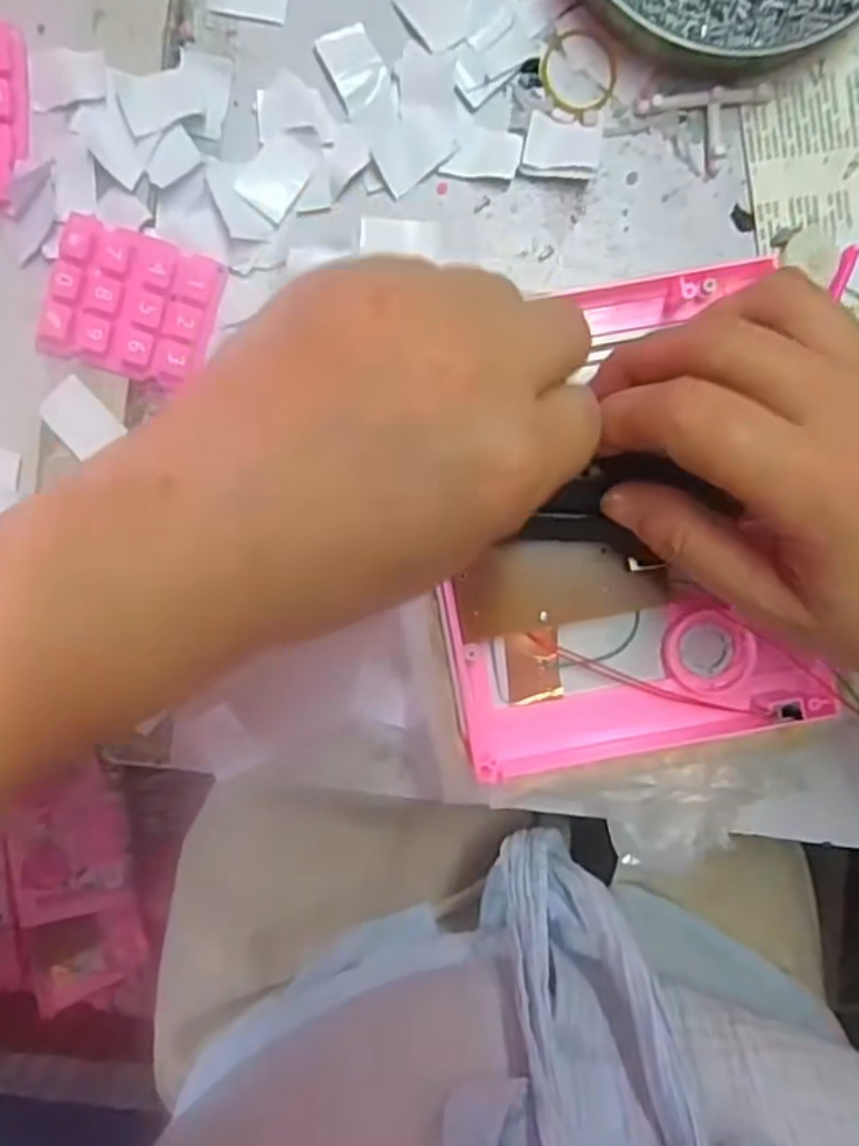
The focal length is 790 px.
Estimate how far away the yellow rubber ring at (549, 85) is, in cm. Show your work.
Edge pixels: (577, 29), (577, 119)
Actual size: about 3.4 cm
Apparent size = 119 - 29 = 90 px
Distance = focal length * actual size / apparent size = 790 * 3.4 / 90 = 29.8 cm
